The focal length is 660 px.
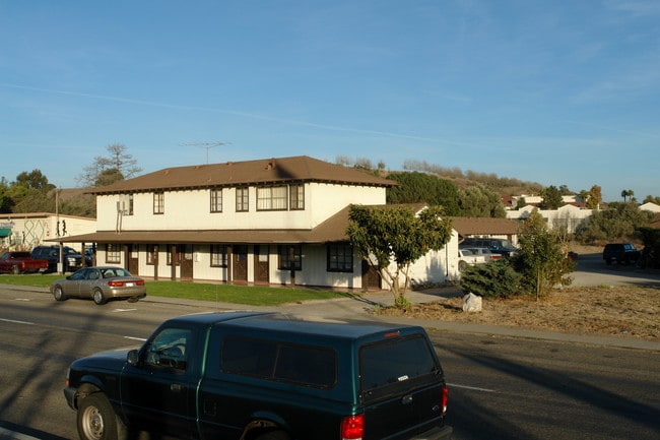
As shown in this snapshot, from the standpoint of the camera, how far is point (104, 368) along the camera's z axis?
27.0 feet

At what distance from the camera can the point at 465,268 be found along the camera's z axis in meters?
26.5

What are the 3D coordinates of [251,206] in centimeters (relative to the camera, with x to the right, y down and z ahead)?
(-452, -76, 3803)

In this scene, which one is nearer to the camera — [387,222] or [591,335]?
[591,335]

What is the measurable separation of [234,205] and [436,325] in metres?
20.4

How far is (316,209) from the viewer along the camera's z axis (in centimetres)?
3572

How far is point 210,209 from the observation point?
40219 mm

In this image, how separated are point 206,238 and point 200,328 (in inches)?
1233

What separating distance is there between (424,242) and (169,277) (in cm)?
2411

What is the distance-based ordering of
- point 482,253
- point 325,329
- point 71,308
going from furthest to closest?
point 482,253 > point 71,308 > point 325,329

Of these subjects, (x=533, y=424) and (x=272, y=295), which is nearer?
(x=533, y=424)

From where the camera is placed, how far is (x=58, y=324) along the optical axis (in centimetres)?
2189

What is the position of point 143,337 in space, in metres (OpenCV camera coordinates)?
(-5.24, 3.31, 18.64)

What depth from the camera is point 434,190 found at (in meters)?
78.4

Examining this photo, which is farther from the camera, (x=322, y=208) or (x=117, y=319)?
(x=322, y=208)

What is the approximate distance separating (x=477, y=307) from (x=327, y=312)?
578 cm

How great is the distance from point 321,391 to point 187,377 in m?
1.79

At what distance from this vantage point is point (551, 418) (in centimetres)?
983

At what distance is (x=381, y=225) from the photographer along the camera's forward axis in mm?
23250

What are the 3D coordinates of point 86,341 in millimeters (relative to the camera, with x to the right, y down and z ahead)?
(-6548, 3281, 17844)

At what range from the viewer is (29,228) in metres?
66.6

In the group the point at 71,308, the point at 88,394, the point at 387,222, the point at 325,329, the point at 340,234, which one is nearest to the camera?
the point at 325,329

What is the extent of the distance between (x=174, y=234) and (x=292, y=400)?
36257mm
